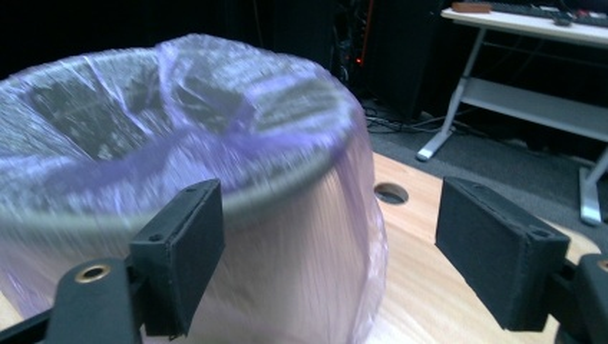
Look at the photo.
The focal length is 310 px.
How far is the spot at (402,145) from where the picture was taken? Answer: 73.8 inches.
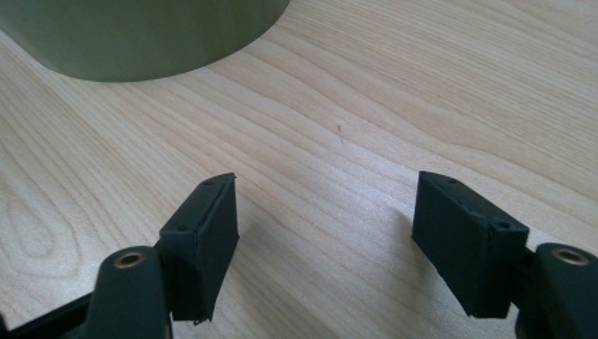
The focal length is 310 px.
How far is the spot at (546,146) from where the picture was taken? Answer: 4.8 inches.
